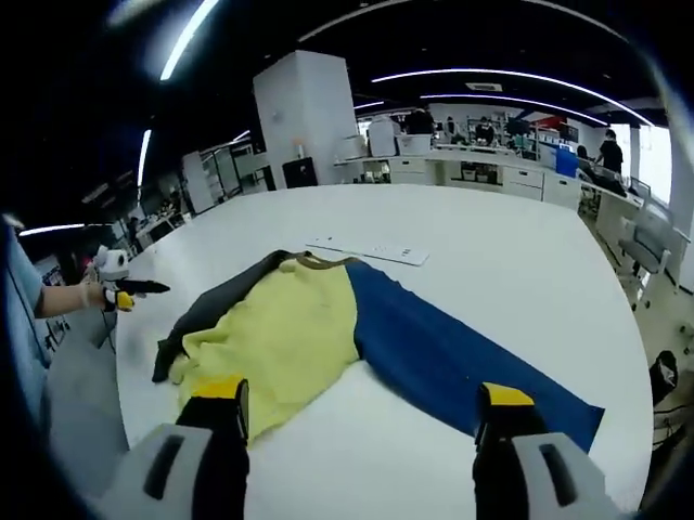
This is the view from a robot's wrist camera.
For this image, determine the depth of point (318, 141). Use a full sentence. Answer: The scene depth at point (318, 141) is 2456 millimeters.
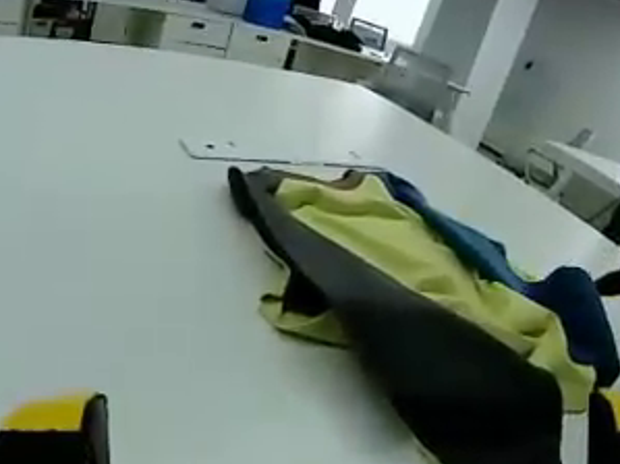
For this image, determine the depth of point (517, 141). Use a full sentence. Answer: The scene depth at point (517, 141) is 4696 millimeters.
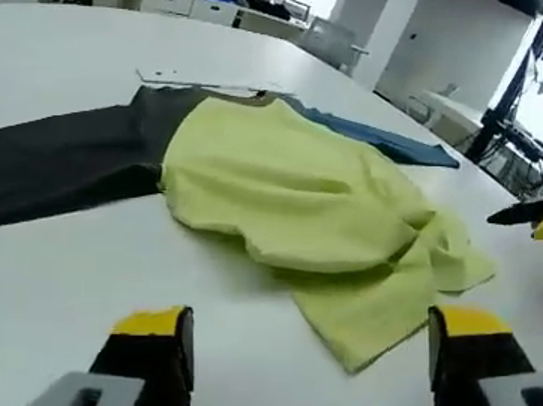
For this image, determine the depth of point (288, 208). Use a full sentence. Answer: The scene depth at point (288, 208) is 260 millimeters.
